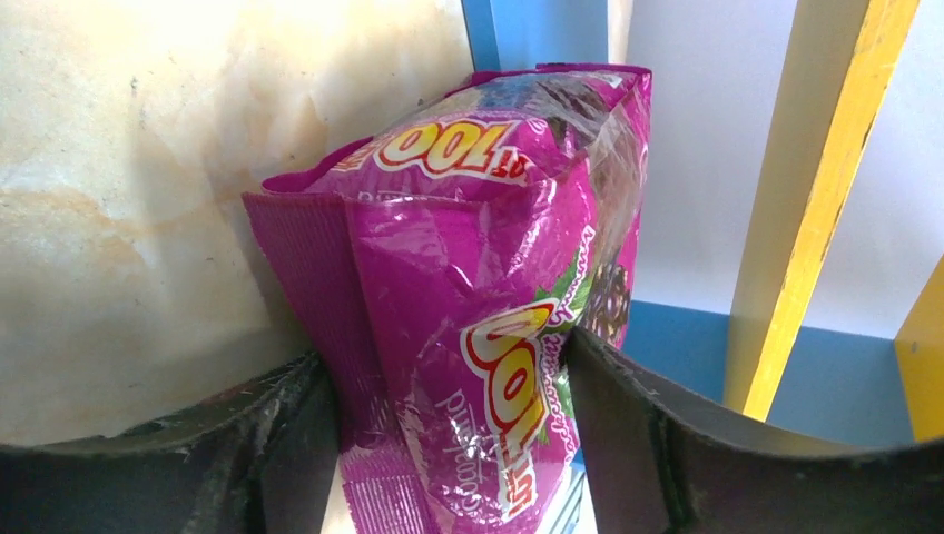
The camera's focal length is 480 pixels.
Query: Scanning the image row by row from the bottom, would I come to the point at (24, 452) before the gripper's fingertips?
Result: Yes.
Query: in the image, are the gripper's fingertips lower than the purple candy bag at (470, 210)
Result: Yes.
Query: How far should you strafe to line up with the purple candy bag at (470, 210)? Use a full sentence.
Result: The off-center distance of the purple candy bag at (470, 210) from the gripper centerline is 0.4 centimetres right.
